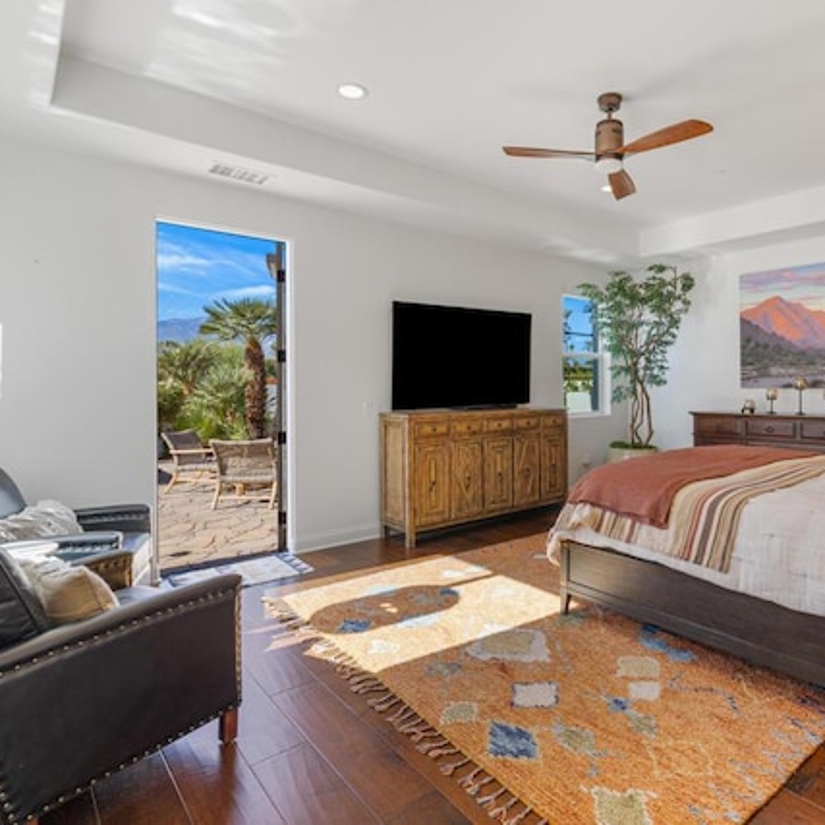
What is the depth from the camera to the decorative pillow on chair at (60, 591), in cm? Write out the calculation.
Edges: (13, 558), (118, 604)
True size across the view ≈ 33.5 cm
Apparent size = sqrt((118 - 13)^2 + (604 - 558)^2) = 115 px
Focal length ≈ 590 px
Depth = focal length * true size / apparent size = 590 * 33.5 / 115 = 171.9 cm
